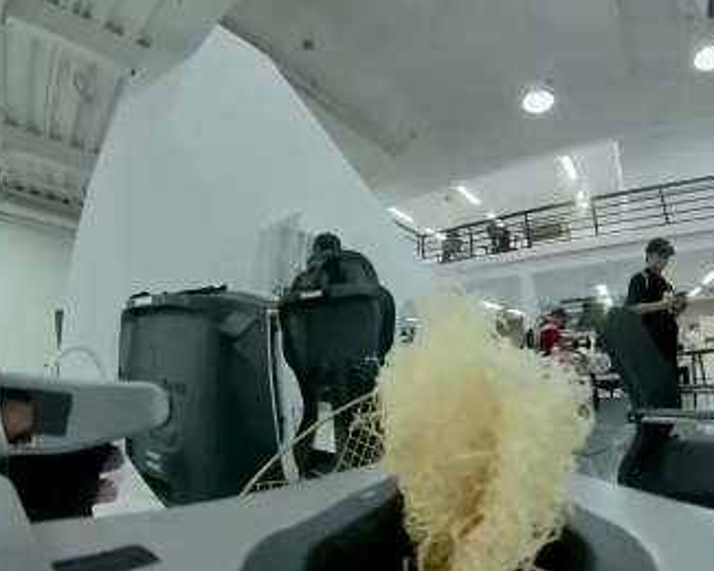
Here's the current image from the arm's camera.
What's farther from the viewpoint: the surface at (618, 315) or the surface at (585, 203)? surface at (585, 203)
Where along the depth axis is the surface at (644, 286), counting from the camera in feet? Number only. 5.7
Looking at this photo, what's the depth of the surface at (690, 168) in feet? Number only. 10.8
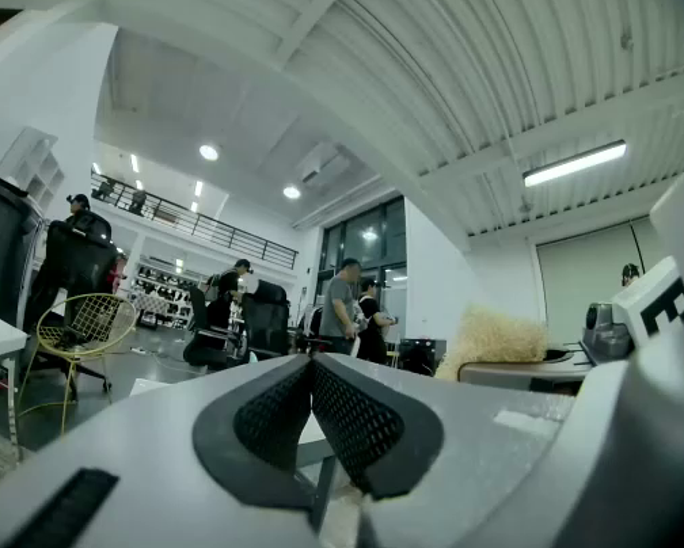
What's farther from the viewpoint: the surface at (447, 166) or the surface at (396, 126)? surface at (447, 166)
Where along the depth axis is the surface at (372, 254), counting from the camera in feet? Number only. 17.3
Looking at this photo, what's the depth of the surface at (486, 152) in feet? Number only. 5.3
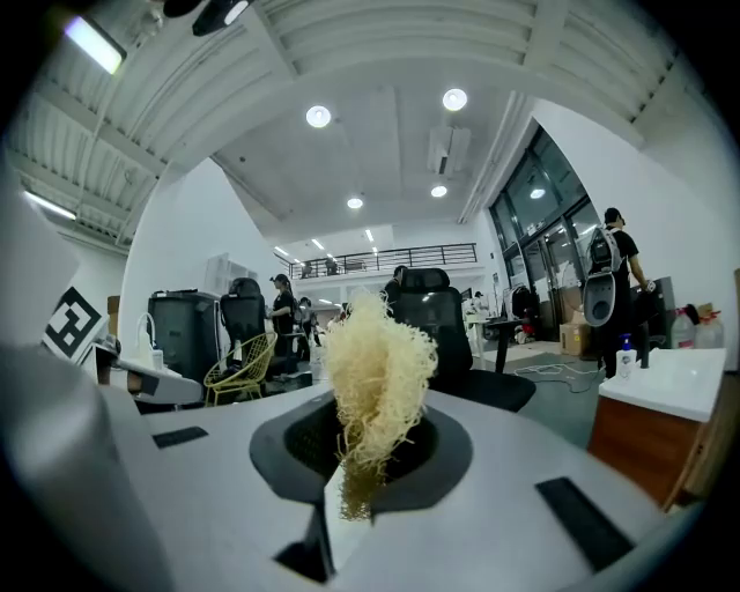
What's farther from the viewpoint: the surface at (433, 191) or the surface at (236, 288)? surface at (433, 191)
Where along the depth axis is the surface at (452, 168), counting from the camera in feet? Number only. 13.0
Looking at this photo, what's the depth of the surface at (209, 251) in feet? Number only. 7.2
